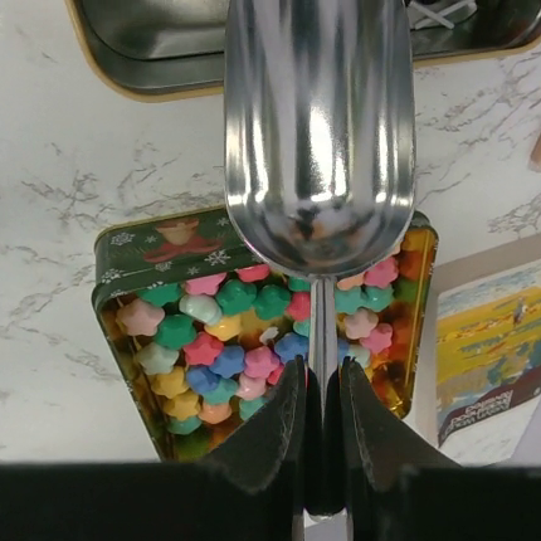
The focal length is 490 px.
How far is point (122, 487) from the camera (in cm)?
3.4
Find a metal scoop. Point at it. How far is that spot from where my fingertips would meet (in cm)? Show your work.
Where the fingertips would meet: at (326, 372), depth: about 14.9 cm
Metal scoop: at (318, 69), depth: about 11.1 cm
Ahead = object depth - fingertip depth = 11.1 - 14.9 = -3.8 cm
Right of the fingertips: about -0.1 cm
Down from the fingertips: about -7.4 cm
Total distance = sqrt(ahead^2 + right^2 + down^2) = sqrt((-3.8)^2 + (-0.1)^2 + (-7.4)^2) = 8.3 cm
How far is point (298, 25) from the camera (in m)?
0.11
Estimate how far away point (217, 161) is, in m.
0.24
